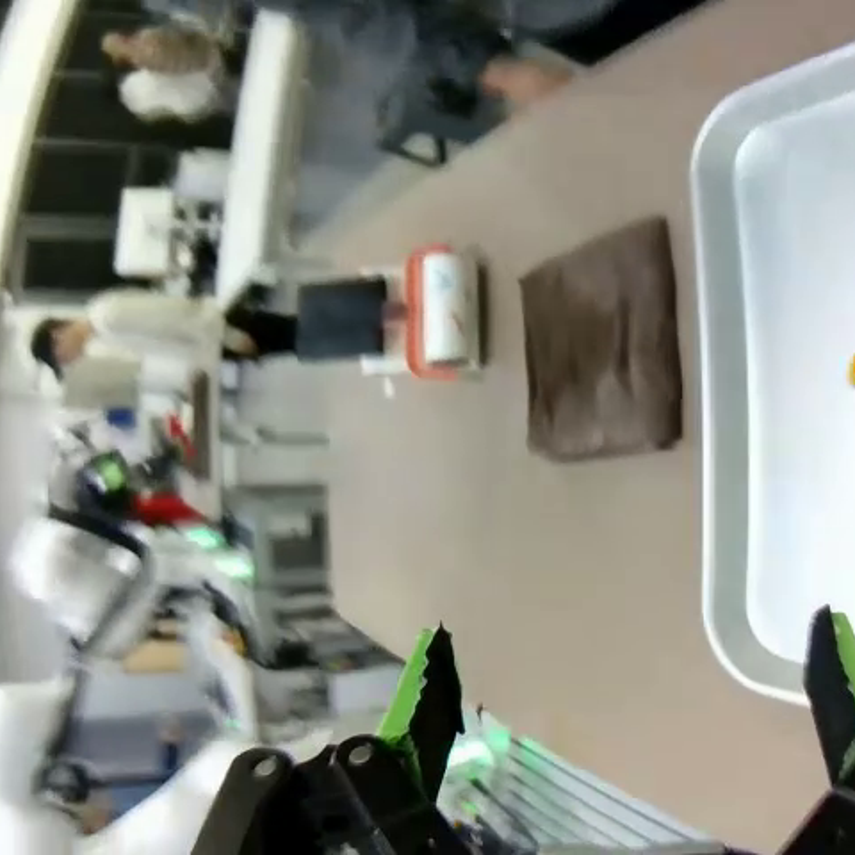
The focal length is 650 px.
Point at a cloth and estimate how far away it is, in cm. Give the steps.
Pixel: (601, 303)
Edge pixels: (593, 242), (607, 455)
Size in pixels = √((607 − 593)² + (455 − 242)²) = 213 px
True size ≈ 16.0 cm
Distance from the camera = focal length × true size / size in pixels = 650 × 16.0 / 213 = 48.8 cm
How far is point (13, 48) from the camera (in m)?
3.186
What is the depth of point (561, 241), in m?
0.516
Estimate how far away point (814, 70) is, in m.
0.290
